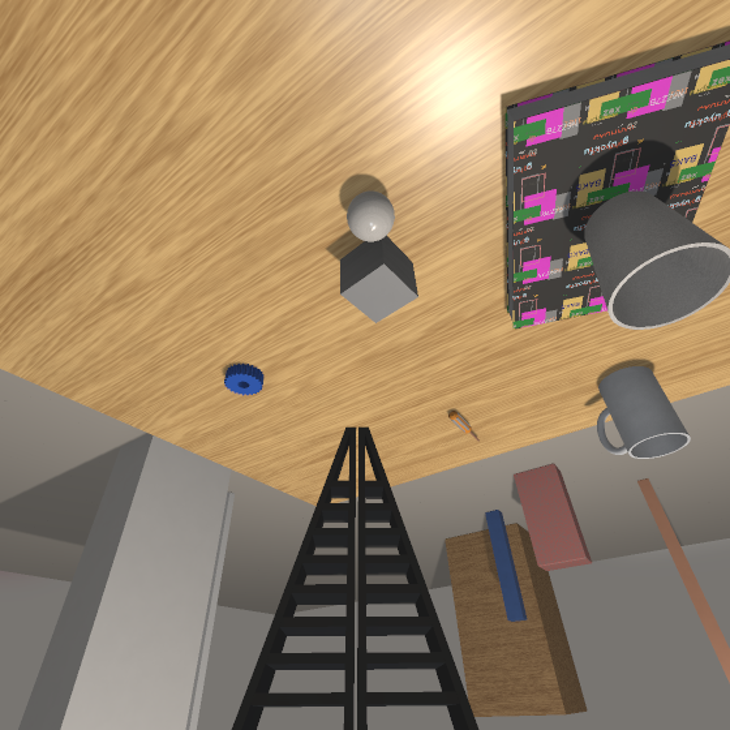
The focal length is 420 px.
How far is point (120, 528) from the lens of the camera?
1580 millimetres

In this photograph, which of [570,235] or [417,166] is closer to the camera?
[417,166]

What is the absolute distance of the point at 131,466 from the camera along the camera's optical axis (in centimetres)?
178.7

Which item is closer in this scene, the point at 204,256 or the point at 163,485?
the point at 204,256

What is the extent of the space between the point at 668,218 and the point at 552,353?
0.251 metres

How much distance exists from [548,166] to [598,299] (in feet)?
0.552

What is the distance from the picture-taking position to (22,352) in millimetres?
498

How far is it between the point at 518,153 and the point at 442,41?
0.090 m

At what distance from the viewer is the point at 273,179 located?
1.131 feet

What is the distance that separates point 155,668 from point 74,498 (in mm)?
1321

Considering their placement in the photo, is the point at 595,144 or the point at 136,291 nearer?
the point at 595,144

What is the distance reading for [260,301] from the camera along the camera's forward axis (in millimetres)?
448

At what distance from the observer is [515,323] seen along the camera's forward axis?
0.450 metres

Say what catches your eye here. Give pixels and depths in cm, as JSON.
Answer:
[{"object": "gear", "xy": [244, 379], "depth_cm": 52.7}, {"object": "screwdriver", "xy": [460, 423], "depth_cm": 63.1}, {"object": "cup", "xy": [668, 279], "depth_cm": 34.1}, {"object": "book", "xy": [600, 162], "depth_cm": 31.7}, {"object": "block", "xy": [377, 278], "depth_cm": 36.5}, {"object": "ball", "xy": [370, 215], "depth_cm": 33.3}]

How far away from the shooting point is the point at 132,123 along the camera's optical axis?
30.9 cm

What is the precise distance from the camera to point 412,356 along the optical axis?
52.8 cm

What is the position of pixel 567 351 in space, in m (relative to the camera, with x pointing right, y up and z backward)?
(0.254, 0.017, -0.530)

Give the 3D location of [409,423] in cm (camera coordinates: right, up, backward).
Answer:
(6.9, -9.0, -65.3)
